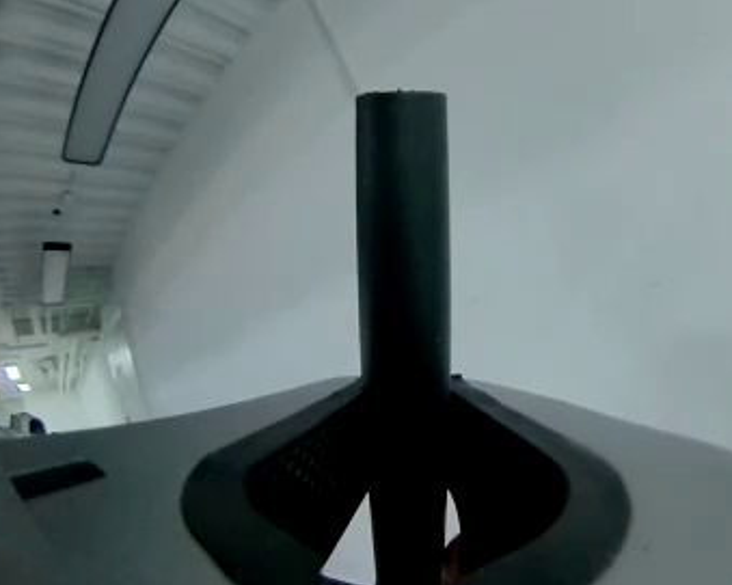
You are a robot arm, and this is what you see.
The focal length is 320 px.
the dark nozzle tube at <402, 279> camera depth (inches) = 3.7
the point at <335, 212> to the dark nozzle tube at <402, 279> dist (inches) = 37.6
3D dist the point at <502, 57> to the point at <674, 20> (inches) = 17.3
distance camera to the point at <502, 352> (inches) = 29.8
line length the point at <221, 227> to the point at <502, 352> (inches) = 50.4
